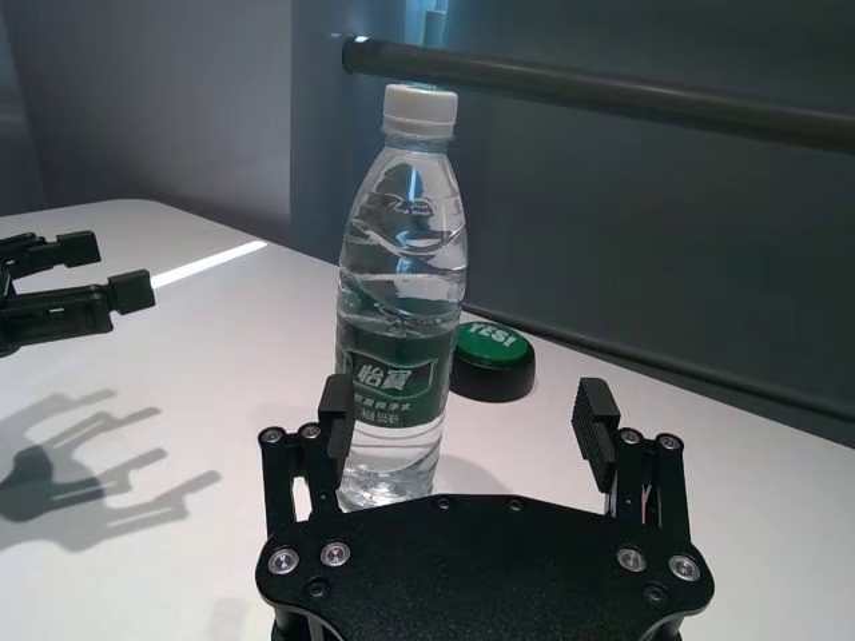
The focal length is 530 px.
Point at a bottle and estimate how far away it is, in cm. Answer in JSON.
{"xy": [400, 289], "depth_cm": 23.5}
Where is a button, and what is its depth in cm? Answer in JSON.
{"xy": [490, 354], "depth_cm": 41.3}
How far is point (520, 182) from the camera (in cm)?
96.2
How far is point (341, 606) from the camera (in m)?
0.09
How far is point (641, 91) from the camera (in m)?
0.64
